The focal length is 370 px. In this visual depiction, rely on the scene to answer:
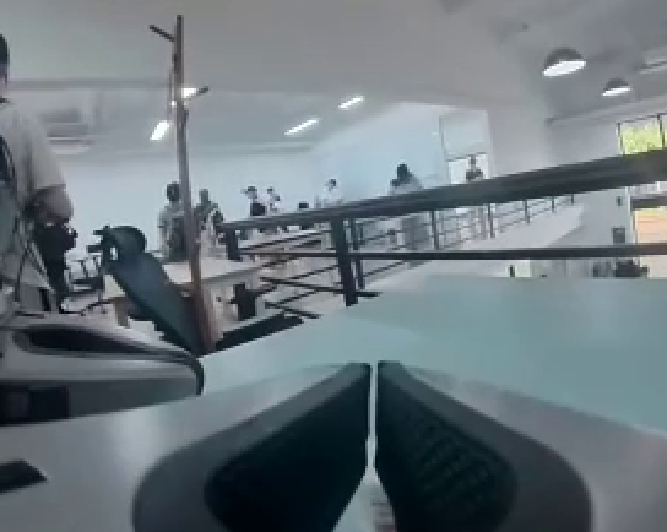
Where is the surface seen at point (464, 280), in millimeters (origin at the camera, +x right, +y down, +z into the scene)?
(365, 49, 1012)

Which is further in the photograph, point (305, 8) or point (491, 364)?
point (305, 8)

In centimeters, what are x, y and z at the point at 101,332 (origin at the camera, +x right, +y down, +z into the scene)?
(-13.4, 4.2, 20.5)

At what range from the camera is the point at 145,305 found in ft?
4.608

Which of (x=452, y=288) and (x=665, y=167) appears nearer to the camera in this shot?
(x=665, y=167)

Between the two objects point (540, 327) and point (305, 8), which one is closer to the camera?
point (540, 327)

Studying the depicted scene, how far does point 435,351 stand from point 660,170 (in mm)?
667

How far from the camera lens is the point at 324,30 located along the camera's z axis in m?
3.690

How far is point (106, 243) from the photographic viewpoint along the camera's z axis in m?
1.455

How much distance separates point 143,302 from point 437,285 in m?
1.092

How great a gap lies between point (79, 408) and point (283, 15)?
4278 mm

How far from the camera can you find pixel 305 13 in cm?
348.9

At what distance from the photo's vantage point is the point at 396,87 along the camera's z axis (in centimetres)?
441.4

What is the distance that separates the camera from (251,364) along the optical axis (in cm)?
72.7

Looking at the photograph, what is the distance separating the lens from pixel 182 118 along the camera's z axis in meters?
1.108

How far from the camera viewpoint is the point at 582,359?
473mm

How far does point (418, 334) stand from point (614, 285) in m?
0.438

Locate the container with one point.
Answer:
(376, 518)
